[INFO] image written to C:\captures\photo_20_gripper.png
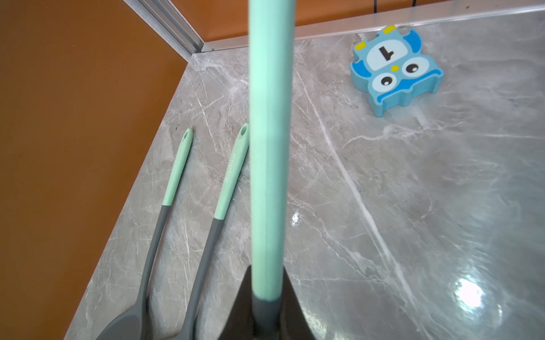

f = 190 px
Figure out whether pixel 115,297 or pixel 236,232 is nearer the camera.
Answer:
pixel 236,232
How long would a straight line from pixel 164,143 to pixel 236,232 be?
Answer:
20.7 cm
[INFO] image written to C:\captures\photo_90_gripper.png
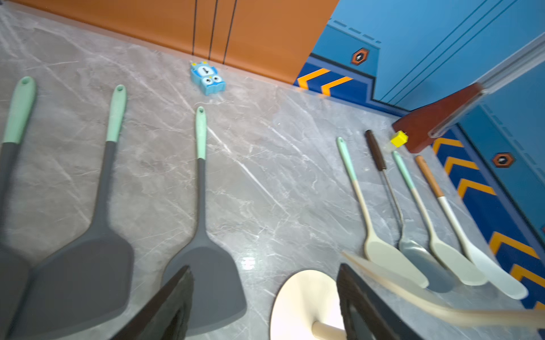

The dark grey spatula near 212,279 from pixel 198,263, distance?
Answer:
2.6 cm
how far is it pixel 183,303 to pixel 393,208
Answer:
49.5 cm
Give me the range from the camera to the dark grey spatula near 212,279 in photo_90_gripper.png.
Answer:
23.0 cm
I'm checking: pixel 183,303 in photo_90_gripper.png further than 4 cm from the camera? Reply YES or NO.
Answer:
YES
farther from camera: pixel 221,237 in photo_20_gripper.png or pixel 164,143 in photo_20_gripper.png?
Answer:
pixel 164,143 in photo_20_gripper.png
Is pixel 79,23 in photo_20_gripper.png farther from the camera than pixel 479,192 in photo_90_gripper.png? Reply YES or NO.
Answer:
NO
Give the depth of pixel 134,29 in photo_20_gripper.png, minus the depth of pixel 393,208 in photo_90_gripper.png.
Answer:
-11.9 cm
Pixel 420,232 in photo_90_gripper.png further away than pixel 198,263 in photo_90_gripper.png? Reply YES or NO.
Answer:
YES
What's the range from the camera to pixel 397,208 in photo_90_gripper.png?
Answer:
45.0 cm
